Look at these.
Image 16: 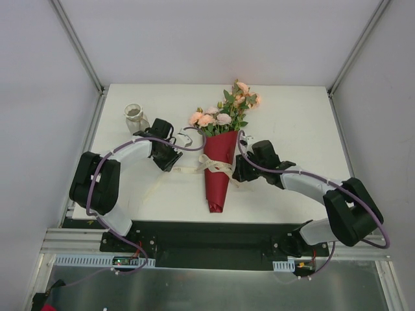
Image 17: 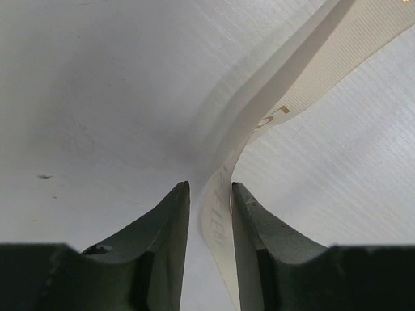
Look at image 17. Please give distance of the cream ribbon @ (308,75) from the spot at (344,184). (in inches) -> ~2.5 in
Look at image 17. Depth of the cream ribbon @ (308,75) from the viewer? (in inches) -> ~5.3 in
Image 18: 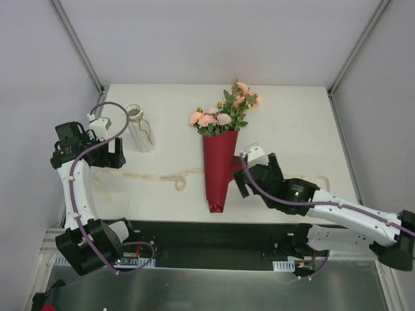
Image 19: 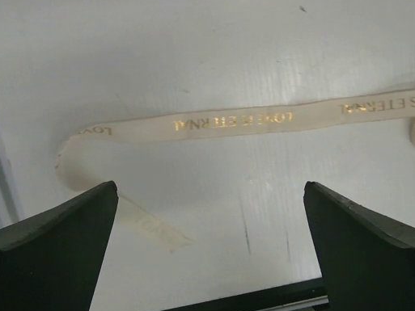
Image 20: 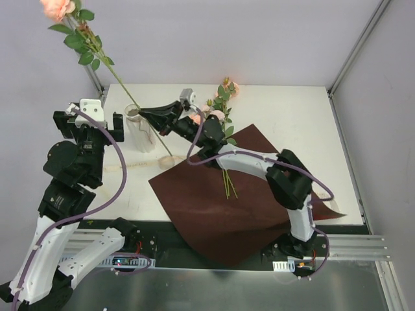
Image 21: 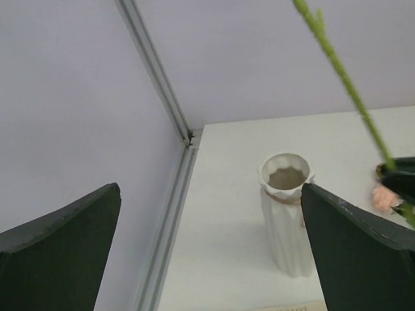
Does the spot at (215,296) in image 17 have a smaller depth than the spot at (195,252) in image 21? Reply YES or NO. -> YES
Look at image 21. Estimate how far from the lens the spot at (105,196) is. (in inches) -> ~5.1 in
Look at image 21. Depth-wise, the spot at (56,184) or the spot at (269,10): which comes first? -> the spot at (56,184)
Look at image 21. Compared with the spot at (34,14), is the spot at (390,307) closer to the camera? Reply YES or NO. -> YES
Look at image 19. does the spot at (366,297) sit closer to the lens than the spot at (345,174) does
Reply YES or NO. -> YES
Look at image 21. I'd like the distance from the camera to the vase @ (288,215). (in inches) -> ~15.5 in
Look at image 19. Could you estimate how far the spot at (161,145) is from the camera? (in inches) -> ~11.8 in
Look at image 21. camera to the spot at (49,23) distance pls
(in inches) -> ~17.9 in
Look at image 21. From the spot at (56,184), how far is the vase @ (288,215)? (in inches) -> ~12.8 in
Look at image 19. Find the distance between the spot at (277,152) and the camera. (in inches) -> ~12.1 in
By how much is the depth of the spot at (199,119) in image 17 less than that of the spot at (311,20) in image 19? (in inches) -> 5.4 in
